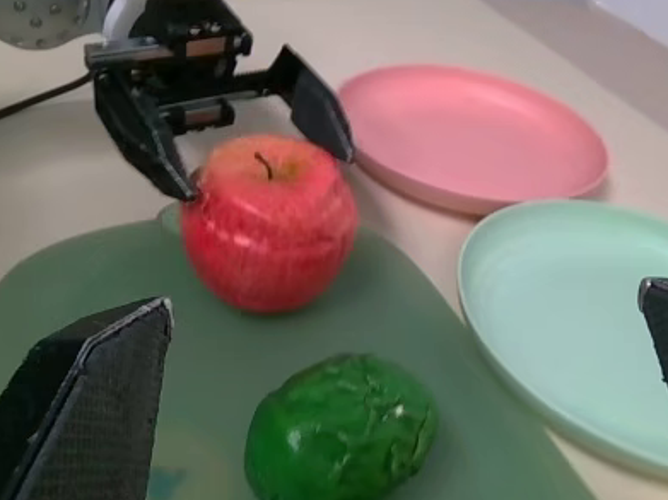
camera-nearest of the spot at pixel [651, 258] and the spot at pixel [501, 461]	the spot at pixel [501, 461]
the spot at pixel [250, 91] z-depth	0.351 meters
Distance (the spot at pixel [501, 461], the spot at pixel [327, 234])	0.120 meters
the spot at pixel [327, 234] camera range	0.292 meters
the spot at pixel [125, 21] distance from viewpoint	0.318 meters
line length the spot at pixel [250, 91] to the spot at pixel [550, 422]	0.218 meters
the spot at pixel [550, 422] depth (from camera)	0.290 meters
